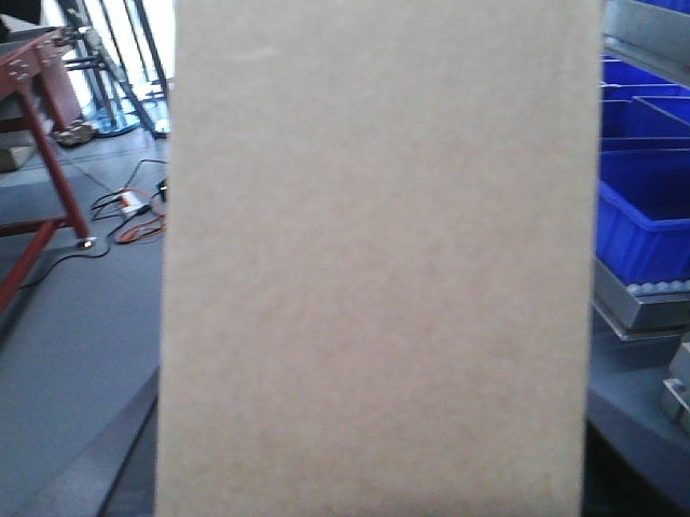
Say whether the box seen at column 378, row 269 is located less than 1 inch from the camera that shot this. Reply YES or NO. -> NO
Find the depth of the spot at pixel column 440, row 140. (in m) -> I'd say 0.071 meters.
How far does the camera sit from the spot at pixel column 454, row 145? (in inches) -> Maybe 2.8 inches.
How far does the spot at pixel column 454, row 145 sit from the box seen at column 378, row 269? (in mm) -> Just about 19 millimeters.
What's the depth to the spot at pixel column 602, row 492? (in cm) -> It's roughly 7.9 centimeters from the lens.
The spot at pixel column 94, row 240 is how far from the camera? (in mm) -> About 2307 millimeters from the camera.
